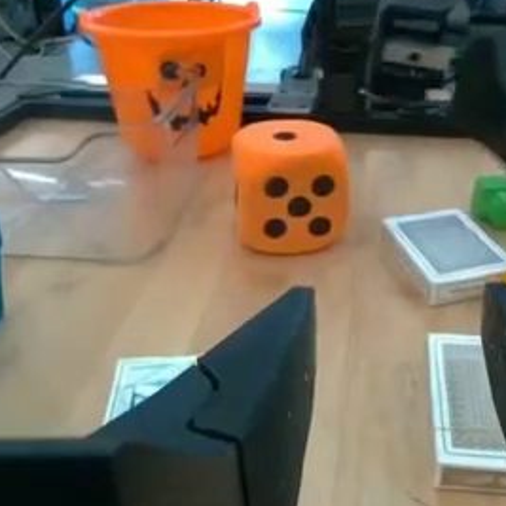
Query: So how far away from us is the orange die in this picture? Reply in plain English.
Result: Roughly 42.7 cm.
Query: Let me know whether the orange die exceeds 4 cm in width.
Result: Yes
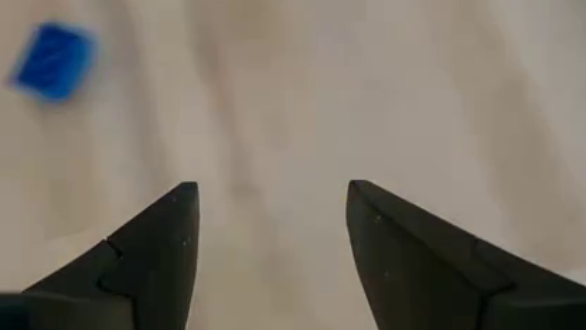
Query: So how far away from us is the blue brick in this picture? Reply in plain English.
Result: Roughly 29.0 cm.
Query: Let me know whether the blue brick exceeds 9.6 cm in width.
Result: No
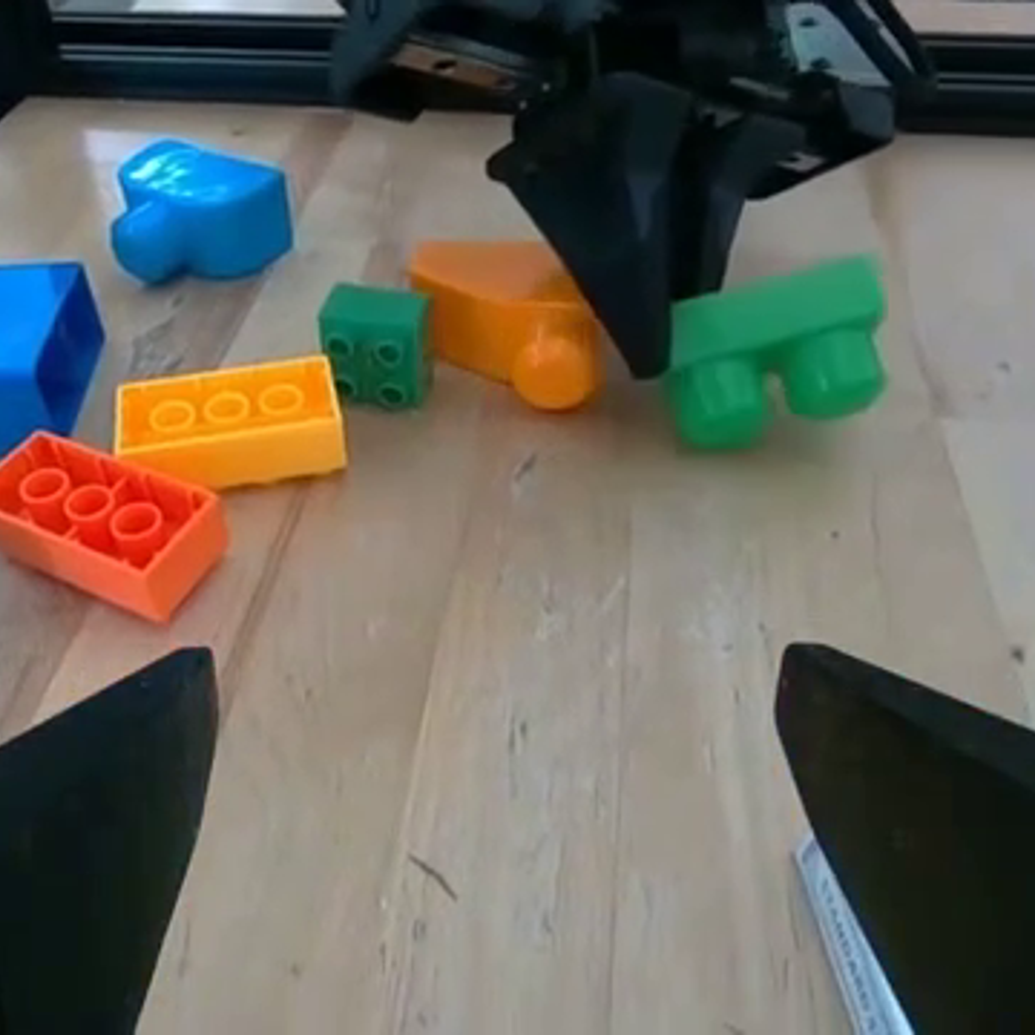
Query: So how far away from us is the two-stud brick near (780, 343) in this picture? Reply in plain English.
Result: Roughly 25.9 cm.
